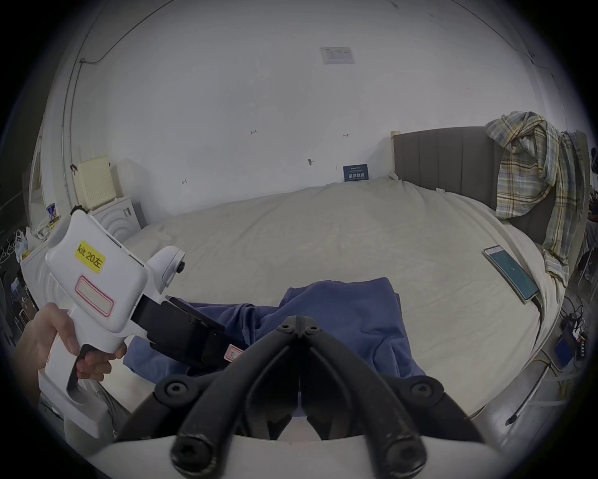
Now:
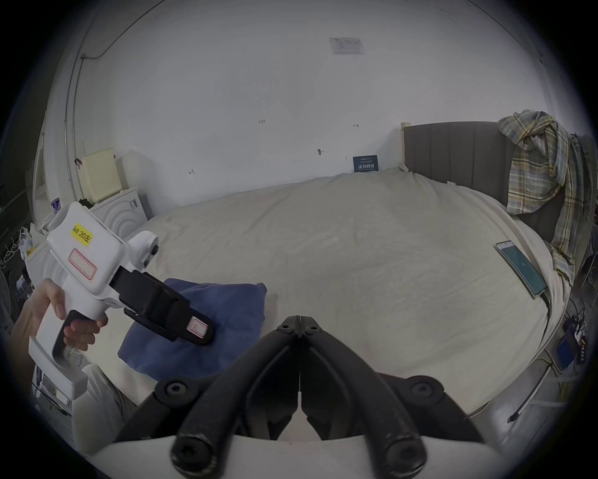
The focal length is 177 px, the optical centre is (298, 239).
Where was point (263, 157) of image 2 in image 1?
[254, 168]
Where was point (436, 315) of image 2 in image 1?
[417, 325]
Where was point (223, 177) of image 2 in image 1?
[215, 187]
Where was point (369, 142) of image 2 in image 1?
[359, 151]
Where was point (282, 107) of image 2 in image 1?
[273, 117]
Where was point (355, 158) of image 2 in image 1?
[345, 167]
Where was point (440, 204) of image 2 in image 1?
[428, 212]
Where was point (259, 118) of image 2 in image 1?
[251, 128]
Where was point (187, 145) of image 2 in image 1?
[180, 155]
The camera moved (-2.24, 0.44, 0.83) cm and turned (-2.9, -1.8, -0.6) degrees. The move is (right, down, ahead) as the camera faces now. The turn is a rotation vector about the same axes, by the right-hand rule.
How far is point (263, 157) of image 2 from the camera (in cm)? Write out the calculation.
In image 1: (254, 168)
Lens distortion: too large to triangulate
Depth ~ 111.0 cm
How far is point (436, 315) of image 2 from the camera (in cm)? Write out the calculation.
In image 1: (417, 325)
Lens distortion: too large to triangulate
Depth ~ 17.8 cm
